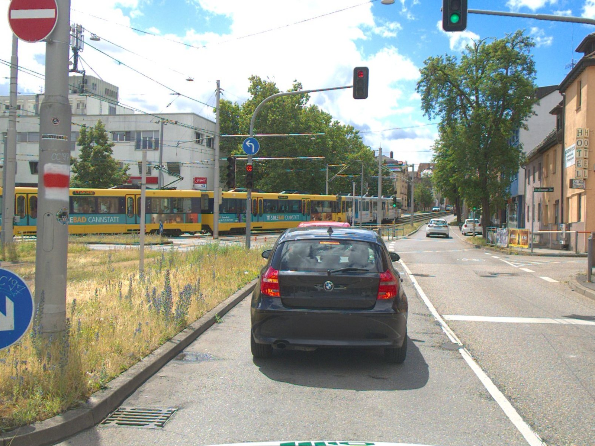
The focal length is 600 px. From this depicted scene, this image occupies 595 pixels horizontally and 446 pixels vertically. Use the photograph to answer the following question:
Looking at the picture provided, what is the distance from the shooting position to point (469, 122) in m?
38.3

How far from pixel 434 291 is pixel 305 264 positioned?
7.44 m

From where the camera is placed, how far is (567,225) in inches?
1222

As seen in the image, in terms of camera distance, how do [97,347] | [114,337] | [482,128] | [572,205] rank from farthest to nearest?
[482,128] > [572,205] > [114,337] > [97,347]

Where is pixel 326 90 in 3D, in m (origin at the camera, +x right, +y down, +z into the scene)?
(1.01, -4.38, 20.74)

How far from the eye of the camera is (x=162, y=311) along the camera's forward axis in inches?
309

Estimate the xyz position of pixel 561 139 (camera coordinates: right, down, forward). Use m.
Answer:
(14.50, -4.37, 32.95)

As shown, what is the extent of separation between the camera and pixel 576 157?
30.0 meters

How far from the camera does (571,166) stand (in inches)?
1225

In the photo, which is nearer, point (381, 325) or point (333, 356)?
point (381, 325)

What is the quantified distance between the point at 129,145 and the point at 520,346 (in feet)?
228

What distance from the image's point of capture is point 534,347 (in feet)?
24.5

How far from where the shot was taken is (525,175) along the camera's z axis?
4664 cm

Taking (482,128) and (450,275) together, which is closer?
(450,275)

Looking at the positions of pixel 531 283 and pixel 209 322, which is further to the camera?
pixel 531 283

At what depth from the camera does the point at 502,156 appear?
122ft

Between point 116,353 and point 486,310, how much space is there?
672 cm

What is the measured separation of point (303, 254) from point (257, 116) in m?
70.2

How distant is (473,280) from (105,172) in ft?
174

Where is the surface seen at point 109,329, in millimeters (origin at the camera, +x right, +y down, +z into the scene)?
(-2101, 1142, 6722)

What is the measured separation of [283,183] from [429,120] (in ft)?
118

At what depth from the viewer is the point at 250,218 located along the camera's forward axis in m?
50.6

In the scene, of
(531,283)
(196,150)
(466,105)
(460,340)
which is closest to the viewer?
(460,340)
